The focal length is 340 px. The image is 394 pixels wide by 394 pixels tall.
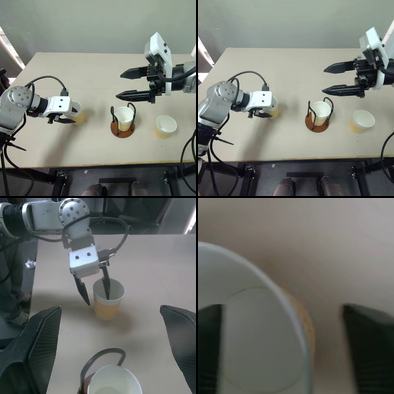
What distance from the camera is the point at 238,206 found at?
0.562 ft

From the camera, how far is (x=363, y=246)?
16.4 centimetres

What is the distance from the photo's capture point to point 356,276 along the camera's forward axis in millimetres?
164

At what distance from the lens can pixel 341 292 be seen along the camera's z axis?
0.164 m

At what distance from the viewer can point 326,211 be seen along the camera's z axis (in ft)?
0.543

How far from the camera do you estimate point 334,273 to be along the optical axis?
6.50 inches

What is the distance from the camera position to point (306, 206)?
0.167 m

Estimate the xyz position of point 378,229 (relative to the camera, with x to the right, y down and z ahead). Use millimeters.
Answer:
(38, -31, 163)

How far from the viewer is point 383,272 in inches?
6.43

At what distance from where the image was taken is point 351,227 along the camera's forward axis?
16.5 centimetres

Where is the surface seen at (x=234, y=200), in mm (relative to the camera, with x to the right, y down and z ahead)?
(-32, -50, 172)
